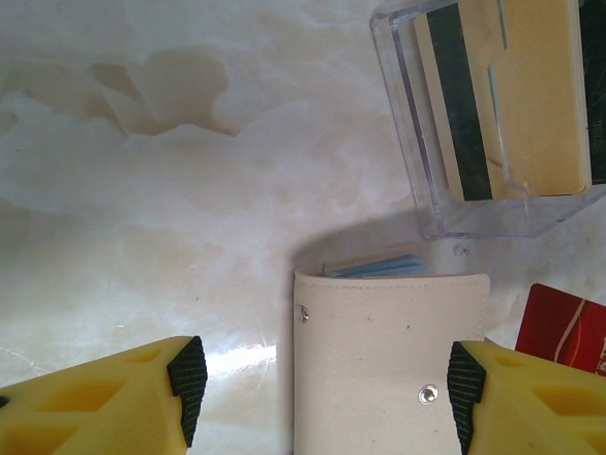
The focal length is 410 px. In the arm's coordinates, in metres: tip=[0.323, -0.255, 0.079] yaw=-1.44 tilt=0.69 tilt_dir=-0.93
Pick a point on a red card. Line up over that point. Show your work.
Red card: at (578, 331)
Spot straight below the gripper: (221, 285)
Gap right in the picture ≈ 0.111 m
Gap up in the picture ≈ -0.020 m
Picture right, in the arm's axes = (cos(yaw), sin(yaw)) = (cos(-1.44), sin(-1.44)) = (0.130, -0.991)
Picture up, in the arm's axes = (-sin(yaw), cos(yaw)) = (0.991, 0.130)
Move = gap right × picture right + gap up × picture up = 0.111 × (0.130, -0.991) + (-0.020) × (0.991, 0.130) = (-0.005, -0.113) m
New position = tip + move = (0.323, -0.255) + (-0.005, -0.113) = (0.318, -0.368) m
Length of the move = √((-0.005)² + (-0.113)²) = 0.113 m
Already lined up (within 0.02 m)? 0.113 ≥ 0.02, so no
